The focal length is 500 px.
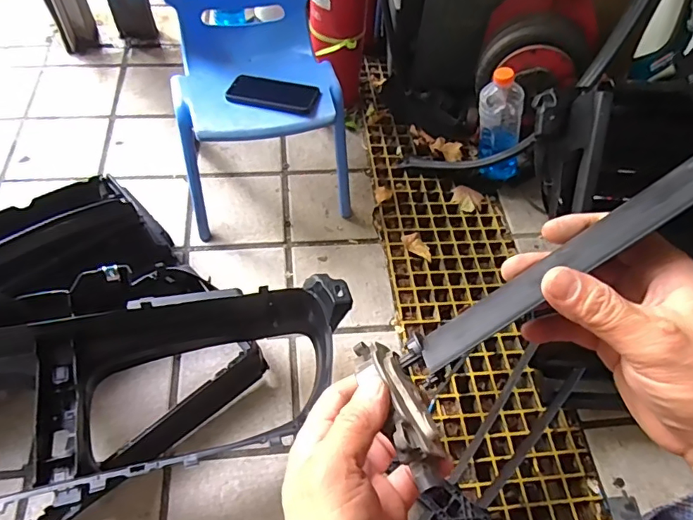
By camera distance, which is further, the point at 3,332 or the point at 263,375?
the point at 263,375

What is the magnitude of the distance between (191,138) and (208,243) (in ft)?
0.778

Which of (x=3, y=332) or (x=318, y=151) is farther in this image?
(x=318, y=151)

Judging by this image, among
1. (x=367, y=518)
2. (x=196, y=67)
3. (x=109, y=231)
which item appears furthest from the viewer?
(x=196, y=67)

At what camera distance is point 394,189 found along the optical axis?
121.9 centimetres

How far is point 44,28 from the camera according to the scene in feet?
4.897

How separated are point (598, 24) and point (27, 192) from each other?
4.551ft

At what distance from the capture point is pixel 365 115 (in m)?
1.360

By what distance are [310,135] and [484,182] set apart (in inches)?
18.10

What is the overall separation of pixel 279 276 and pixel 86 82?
2.741ft

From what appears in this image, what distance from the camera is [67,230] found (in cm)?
87.4

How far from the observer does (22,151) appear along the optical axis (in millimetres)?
1217

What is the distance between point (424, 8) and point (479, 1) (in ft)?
0.438

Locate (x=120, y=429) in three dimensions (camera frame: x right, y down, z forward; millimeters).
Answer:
(-382, 286, 852)

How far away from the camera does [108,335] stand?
2.499 ft

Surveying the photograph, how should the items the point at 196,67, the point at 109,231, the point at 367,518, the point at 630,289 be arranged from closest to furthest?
the point at 367,518, the point at 630,289, the point at 109,231, the point at 196,67

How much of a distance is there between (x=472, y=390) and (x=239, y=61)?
31.55 inches

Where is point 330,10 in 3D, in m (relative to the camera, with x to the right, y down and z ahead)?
(-0.036, -0.570, 1.153)

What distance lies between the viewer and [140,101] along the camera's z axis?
52.60 inches

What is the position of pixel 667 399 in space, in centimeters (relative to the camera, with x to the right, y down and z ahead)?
(16.3, 7.0, 25.5)

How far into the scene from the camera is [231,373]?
2.730ft

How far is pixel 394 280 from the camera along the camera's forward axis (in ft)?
3.524

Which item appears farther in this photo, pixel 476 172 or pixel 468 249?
pixel 476 172
